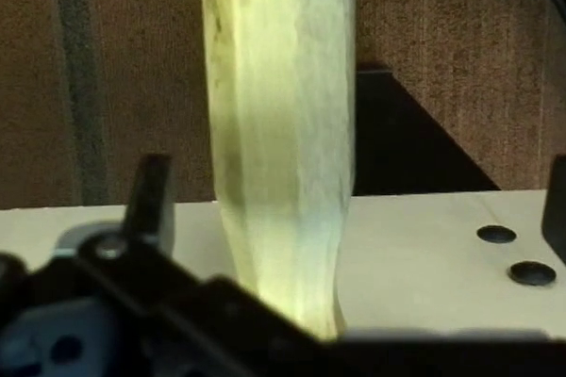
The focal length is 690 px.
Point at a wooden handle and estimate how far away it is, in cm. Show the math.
Position in the image: (284, 121)
Opposite edges: (209, 134), (355, 134)
Span in the image = 355 - 209 = 146 px
Real span: about 3.5 cm
Distance = focal length * real span / span in the image = 690 * 3.5 / 146 = 16.5 cm
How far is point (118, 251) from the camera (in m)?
0.114
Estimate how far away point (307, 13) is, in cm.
15.3
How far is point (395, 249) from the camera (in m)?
0.389
